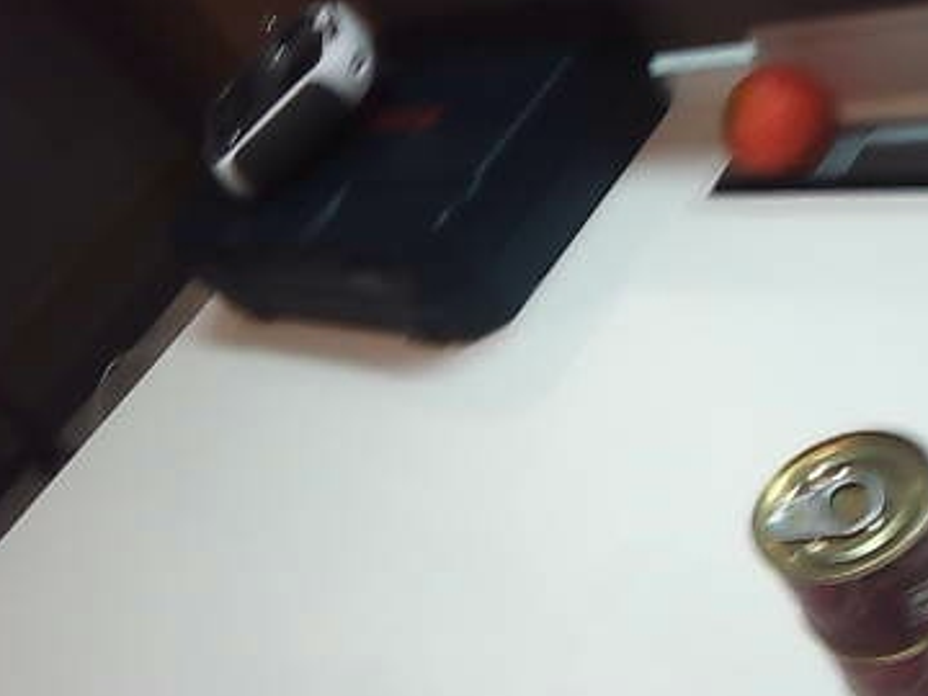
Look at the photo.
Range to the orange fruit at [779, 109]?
Roughly 72 centimeters from the viewpoint.
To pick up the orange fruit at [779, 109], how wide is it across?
Roughly 7 centimeters.
